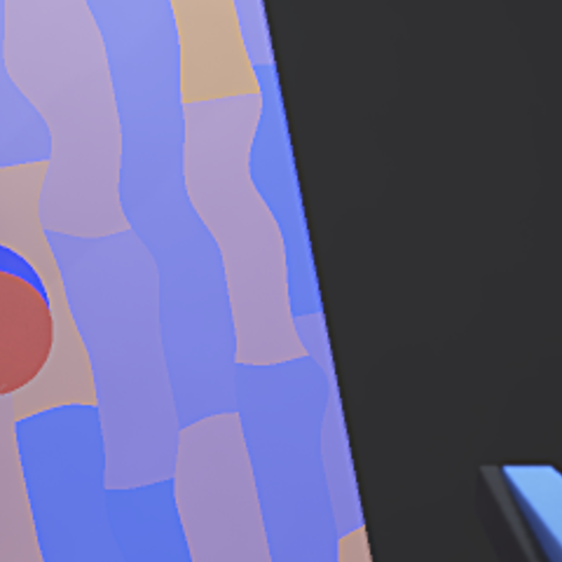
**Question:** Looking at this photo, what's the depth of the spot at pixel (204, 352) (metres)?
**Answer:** Close to 0.443 metres.

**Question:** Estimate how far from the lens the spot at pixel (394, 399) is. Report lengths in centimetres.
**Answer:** It's about 121.2 centimetres away.

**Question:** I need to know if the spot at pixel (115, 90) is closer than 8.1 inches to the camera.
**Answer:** no

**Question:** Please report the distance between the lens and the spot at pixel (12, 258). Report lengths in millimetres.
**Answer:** About 321 millimetres.

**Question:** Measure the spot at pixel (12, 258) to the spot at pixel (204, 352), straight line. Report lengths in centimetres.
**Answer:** Roughly 13.4 centimetres.

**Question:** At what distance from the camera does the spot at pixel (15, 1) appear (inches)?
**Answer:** About 16.2 inches from the camera.

